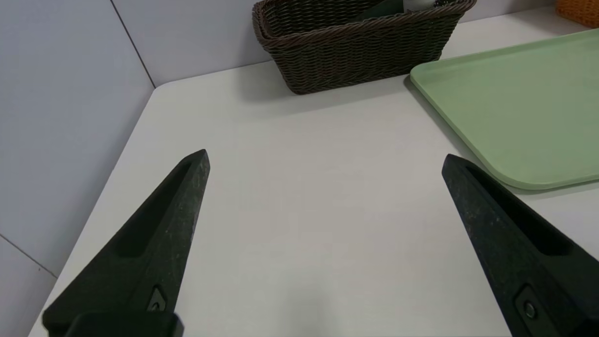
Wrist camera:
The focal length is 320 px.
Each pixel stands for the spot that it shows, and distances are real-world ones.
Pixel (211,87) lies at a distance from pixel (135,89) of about 0.130 m.
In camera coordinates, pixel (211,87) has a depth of 0.564 m.
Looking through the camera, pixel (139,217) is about 0.084 m away.
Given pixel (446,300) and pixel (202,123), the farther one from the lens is pixel (202,123).
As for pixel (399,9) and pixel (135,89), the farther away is pixel (135,89).
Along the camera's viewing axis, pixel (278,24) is 0.549 m out.
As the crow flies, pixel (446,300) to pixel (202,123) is 0.389 m.
